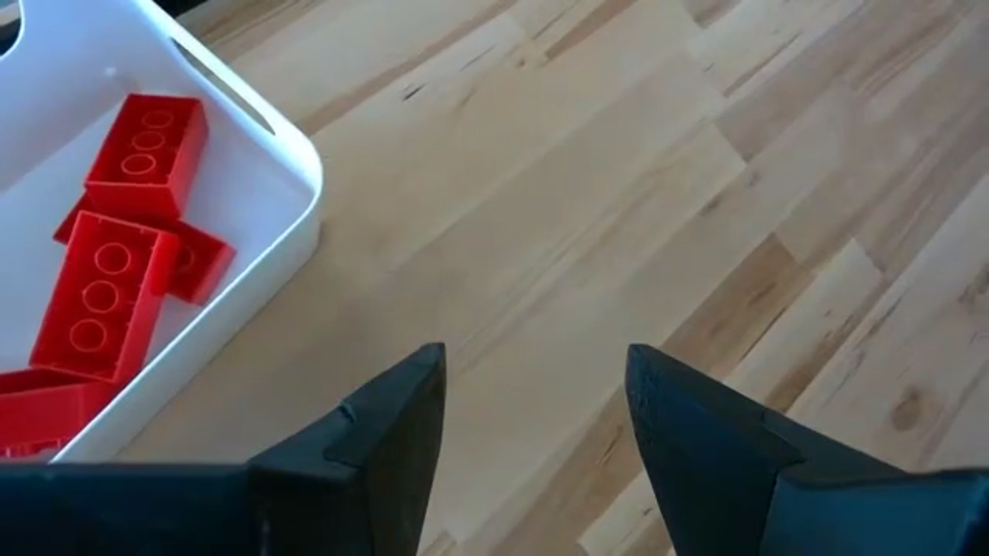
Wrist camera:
### What is the depth gap between the gripper fingertips and the red block @ (104, 308), along the approach direction only in centimetres? Answer in a sentence.
For the fingertips to be even with the red block @ (104, 308), the arm must advance 9.0 cm.

### Along the line the hand is pointing, how far ahead of the fingertips does the white tray @ (95, 53) lie in centimetres? Answer in a sentence.
To be level with the white tray @ (95, 53), the gripper must still advance 15.0 cm.

### how much do we shift the wrist sideways to center the fingers on the red block @ (104, 308)
Use centimetres. Answer in a sentence.
Centering the tool tip on the red block @ (104, 308) calls for a sideways translation of 17.2 cm left.

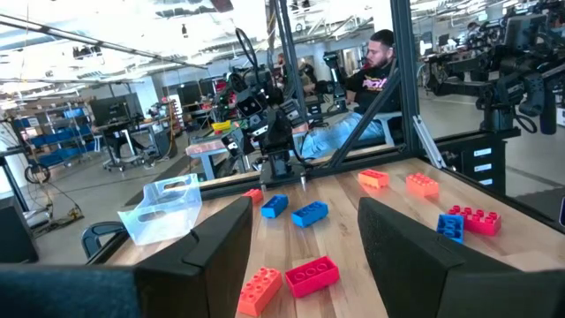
### What is the depth gap between the gripper fingertips and the blue block @ (312, 212), along the approach direction only in centimetres? Answer in a sentence.
For the fingertips to be even with the blue block @ (312, 212), the arm must advance 37.2 cm.

### Along the line the hand is pointing, how far ahead of the fingertips does the red block @ (314, 275) lie in centimetres? Answer in a sentence.
To be level with the red block @ (314, 275), the gripper must still advance 19.5 cm.

### how much do we shift the wrist sideways to center the fingers on the blue brick @ (450, 222)
Use centimetres. Answer in a sentence.
Centering the tool tip on the blue brick @ (450, 222) calls for a sideways translation of 22.9 cm right.

